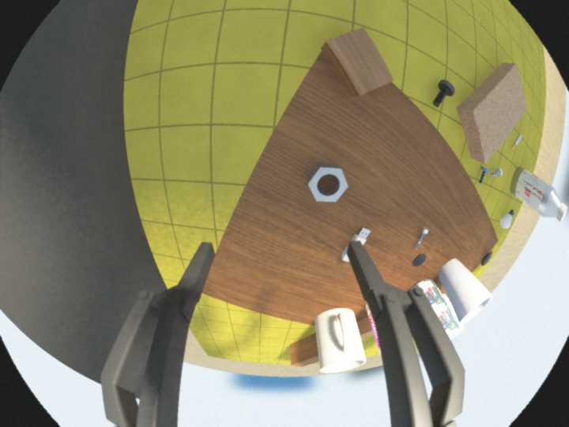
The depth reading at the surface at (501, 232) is 23.0 centimeters.
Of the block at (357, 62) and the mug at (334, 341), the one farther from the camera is the mug.
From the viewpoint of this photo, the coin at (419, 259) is 24.1 centimeters away.
